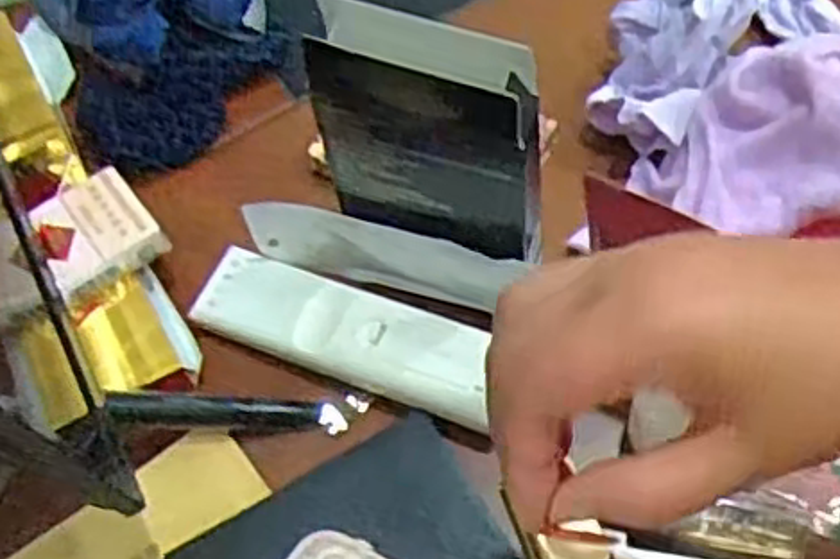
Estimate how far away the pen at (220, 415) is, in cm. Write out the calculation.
Opposite edges: (104, 404), (363, 414)
Actual size parallel to the image plane ~ 13.0 cm
Size in the image = sqrt((363 - 104)**2 + (414 - 404)**2) = 259 px
Focal length ~ 1040 px
Depth = focal length * actual size / size in the image = 1040 * 13.0 / 259 = 52.2 cm
